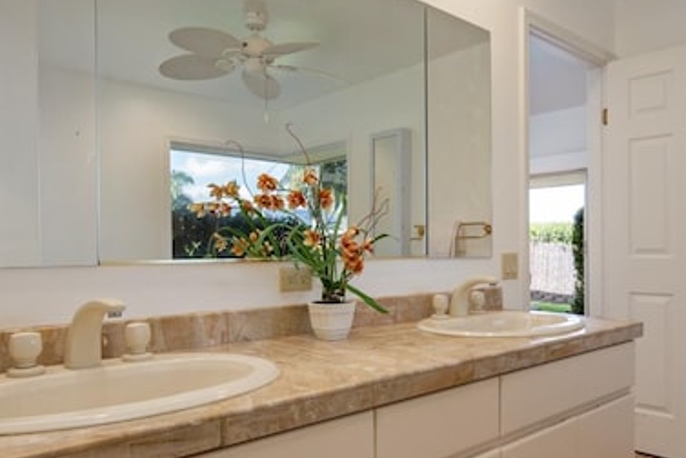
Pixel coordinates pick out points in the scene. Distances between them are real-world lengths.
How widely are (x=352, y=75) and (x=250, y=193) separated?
546 millimetres

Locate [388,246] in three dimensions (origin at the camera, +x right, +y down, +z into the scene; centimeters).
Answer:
(15, 6, 185)

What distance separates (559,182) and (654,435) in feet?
9.19

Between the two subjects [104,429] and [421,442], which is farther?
[421,442]

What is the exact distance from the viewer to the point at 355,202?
5.84ft

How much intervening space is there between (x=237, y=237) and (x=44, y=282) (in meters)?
0.45

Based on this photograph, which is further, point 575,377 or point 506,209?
point 506,209

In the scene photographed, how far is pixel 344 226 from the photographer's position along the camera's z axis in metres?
1.75

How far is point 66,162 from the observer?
1.28 m

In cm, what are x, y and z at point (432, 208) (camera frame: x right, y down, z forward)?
(32, -8, 199)

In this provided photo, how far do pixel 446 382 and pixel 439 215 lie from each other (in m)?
0.95

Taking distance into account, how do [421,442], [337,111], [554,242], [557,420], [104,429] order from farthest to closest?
[554,242] > [337,111] > [557,420] > [421,442] > [104,429]

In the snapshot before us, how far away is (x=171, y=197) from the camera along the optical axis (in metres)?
1.43

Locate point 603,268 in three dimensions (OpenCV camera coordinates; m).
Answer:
(1.36, 0.20, 2.81)

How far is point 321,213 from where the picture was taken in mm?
1678

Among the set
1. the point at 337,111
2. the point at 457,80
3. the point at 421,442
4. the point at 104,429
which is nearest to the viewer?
the point at 104,429

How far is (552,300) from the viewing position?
535 centimetres

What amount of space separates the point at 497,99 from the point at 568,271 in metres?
3.44

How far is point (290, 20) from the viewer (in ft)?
5.45

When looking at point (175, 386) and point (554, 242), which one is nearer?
point (175, 386)

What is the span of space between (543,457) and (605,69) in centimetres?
219

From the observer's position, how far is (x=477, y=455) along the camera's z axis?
125cm

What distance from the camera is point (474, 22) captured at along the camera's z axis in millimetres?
2121
